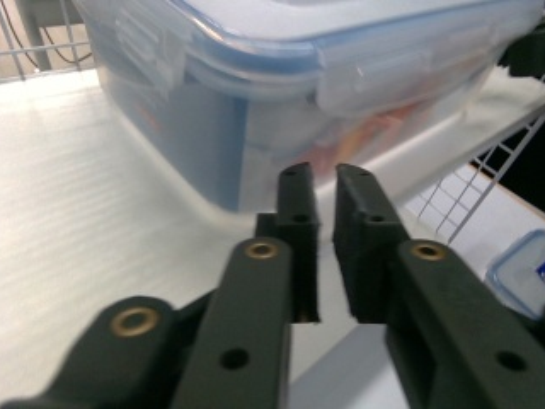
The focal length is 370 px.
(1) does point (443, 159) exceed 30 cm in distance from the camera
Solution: No
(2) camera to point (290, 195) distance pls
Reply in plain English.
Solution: Approximately 8.7 cm.
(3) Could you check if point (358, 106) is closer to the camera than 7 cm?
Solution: No
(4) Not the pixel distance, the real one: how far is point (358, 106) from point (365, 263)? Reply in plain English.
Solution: They're about 4.6 cm apart.
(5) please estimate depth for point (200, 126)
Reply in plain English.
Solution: I'd say 10.2 cm.
